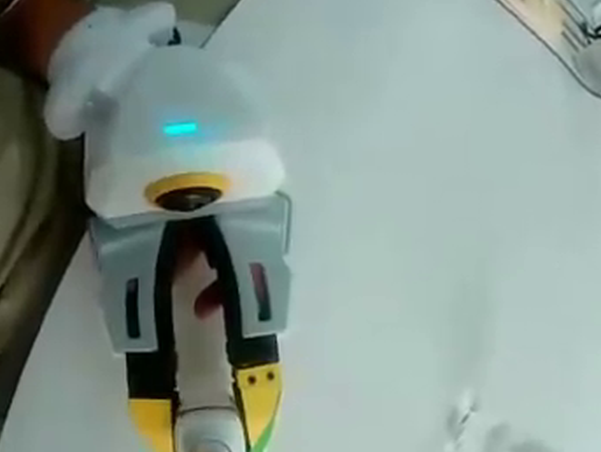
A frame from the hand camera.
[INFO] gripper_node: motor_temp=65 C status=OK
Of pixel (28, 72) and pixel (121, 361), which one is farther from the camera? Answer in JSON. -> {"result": "pixel (28, 72)"}
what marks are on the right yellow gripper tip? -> Small dark dots
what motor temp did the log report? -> The log reported a motor temp of 65 C.
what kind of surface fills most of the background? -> It's a plain, pale white-grey surface.
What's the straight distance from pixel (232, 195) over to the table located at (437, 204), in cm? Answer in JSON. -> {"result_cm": 20.9}
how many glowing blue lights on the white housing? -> Just one
